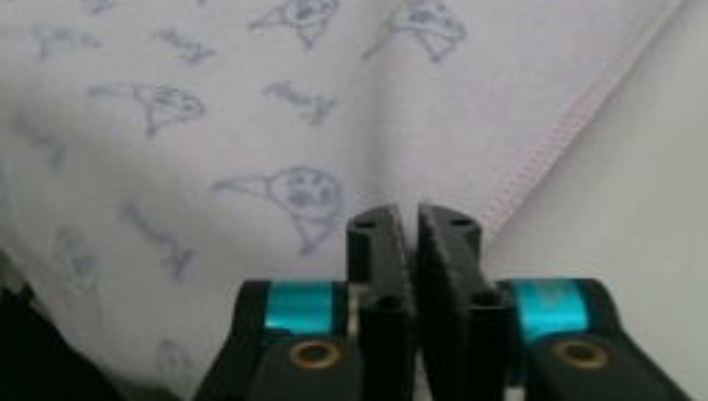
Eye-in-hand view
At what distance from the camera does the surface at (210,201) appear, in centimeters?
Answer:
14.1 centimeters
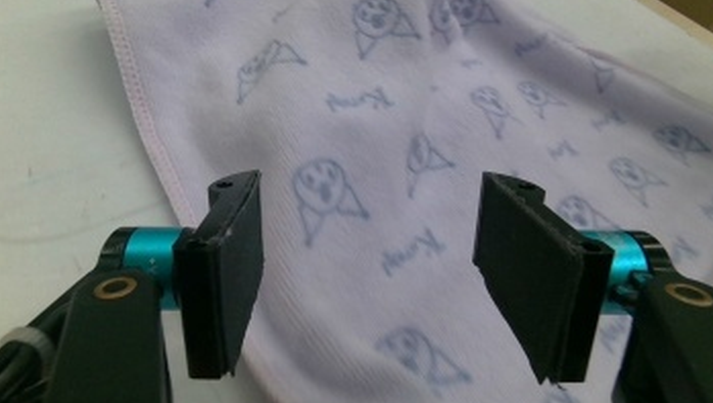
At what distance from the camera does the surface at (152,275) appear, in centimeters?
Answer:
7.2 centimeters
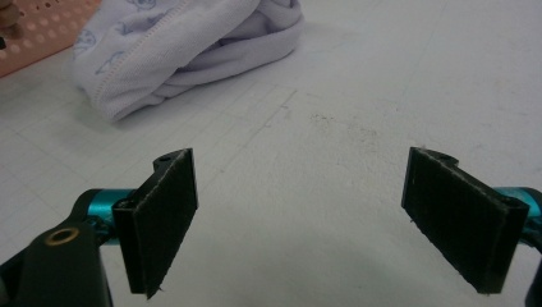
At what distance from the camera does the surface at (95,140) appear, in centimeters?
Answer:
21.5 centimeters
